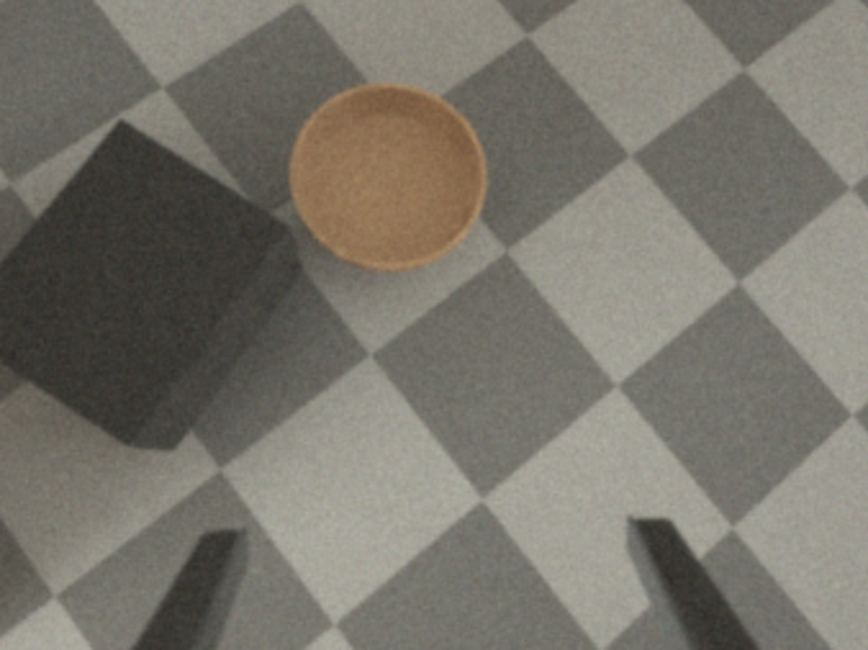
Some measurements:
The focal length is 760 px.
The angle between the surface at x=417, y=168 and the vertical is 90°.
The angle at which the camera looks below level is 79°.
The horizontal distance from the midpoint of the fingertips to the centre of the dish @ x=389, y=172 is 0.099m.
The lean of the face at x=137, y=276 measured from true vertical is 90°.
